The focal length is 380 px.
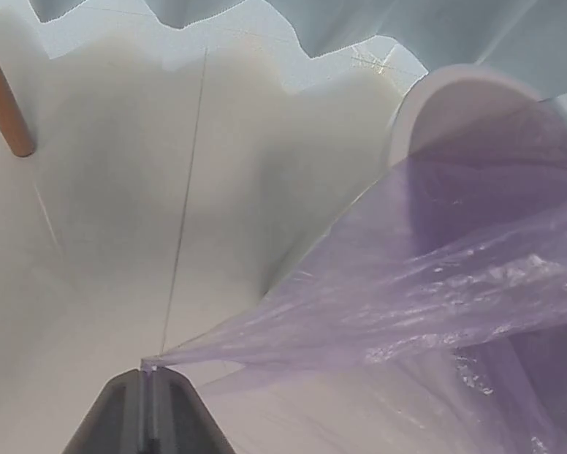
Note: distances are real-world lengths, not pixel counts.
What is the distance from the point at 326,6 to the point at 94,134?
0.309 meters

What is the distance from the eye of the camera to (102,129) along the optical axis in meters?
0.373

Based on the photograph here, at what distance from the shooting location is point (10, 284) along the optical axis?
287mm

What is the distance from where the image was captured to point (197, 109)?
42.6 centimetres

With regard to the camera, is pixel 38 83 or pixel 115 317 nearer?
pixel 115 317

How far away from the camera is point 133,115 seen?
1.289 feet

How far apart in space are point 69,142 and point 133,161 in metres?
0.076

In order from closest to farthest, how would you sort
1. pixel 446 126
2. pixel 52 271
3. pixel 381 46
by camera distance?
pixel 446 126, pixel 52 271, pixel 381 46

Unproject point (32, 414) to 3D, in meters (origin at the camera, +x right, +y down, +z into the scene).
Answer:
(-0.200, 0.173, 0.262)

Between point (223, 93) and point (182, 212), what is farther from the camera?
point (223, 93)

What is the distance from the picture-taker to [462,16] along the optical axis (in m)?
0.469

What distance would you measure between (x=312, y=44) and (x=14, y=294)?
1.459 feet

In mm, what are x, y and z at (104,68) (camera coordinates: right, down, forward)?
(-211, -197, 401)

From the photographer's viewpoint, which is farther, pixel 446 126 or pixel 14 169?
pixel 14 169

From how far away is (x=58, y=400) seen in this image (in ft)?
0.903

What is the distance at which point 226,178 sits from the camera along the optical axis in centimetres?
40.7

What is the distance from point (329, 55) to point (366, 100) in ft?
0.290

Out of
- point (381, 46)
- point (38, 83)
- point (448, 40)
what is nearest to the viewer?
point (38, 83)

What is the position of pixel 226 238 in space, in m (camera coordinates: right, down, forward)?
(-0.057, 0.012, 0.384)

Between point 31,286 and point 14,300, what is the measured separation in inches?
0.81

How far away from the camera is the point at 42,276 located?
11.87 inches

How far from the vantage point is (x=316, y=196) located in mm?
442

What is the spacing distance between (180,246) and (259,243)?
8.2 cm
